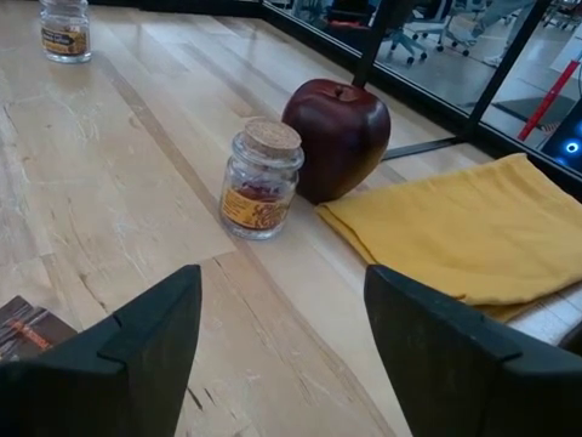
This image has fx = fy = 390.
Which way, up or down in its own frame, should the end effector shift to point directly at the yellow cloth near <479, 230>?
Down.

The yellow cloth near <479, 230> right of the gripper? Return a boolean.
True

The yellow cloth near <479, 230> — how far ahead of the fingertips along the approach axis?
~157 mm.

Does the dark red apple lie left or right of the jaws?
Right.

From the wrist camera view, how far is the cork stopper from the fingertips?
~114 mm.

